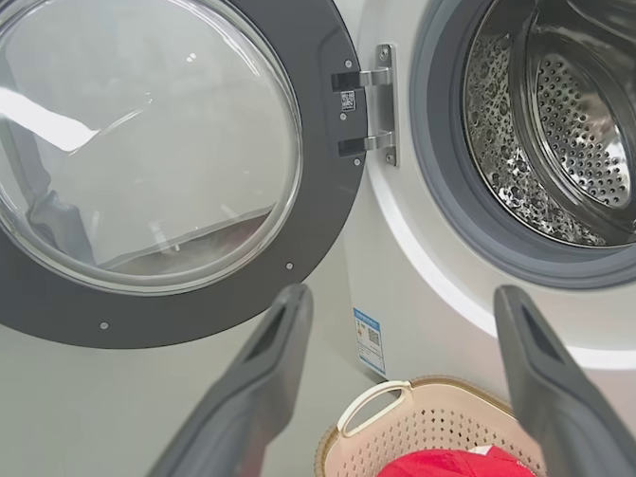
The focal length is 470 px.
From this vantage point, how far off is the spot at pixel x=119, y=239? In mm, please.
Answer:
Its depth is about 447 millimeters.
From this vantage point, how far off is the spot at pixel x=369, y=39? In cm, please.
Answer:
Around 50.1 centimeters.
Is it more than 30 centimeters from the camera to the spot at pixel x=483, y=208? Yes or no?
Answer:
Yes.
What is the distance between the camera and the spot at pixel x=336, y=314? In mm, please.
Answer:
About 935 millimeters from the camera.
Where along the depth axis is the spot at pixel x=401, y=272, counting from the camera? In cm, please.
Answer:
That's 58.8 centimeters.
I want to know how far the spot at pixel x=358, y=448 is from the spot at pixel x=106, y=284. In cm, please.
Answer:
Roughly 30.8 centimeters.
